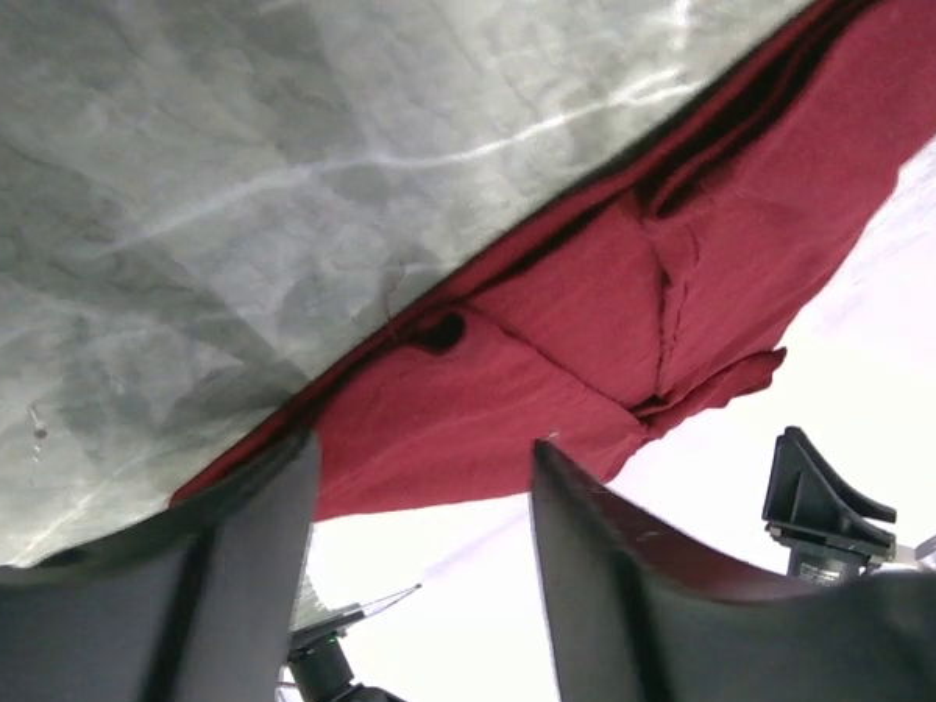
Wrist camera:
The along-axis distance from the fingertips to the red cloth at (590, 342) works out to 8.6 cm.
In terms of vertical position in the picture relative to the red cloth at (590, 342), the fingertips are further down.
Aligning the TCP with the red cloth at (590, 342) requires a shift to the right.
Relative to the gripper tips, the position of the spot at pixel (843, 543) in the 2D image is lower.
